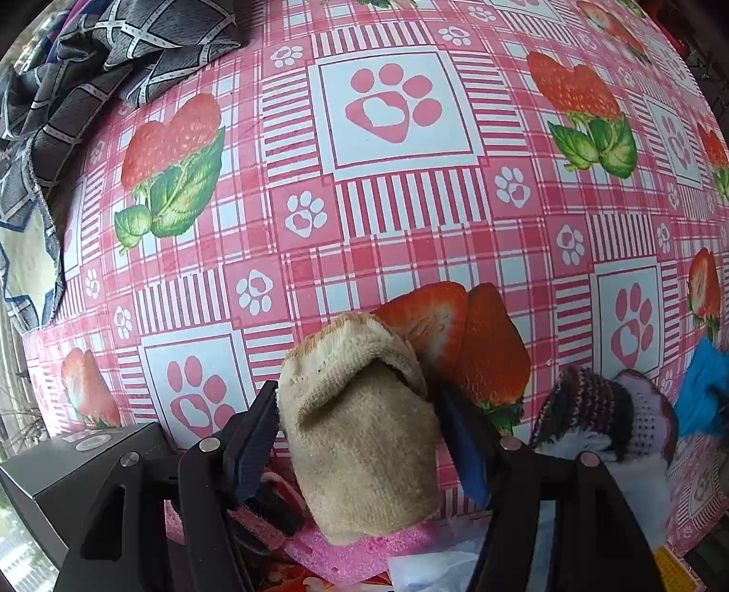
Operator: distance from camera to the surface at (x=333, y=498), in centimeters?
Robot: 7.9 centimetres
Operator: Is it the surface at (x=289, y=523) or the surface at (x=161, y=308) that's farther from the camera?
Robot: The surface at (x=161, y=308)
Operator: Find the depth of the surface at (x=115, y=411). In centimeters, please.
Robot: 13.2 centimetres
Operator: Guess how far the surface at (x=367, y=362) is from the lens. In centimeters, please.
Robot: 9.1 centimetres
